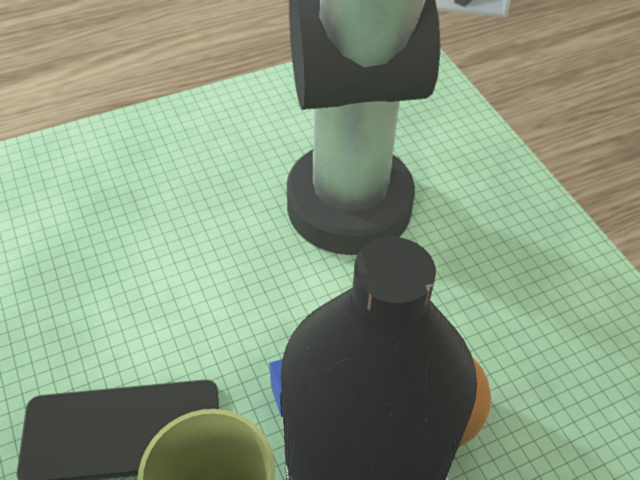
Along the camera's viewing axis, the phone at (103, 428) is 55 centimetres out.
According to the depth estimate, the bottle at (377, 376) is 29 centimetres from the camera.
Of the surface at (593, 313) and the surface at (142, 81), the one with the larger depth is the surface at (142, 81).
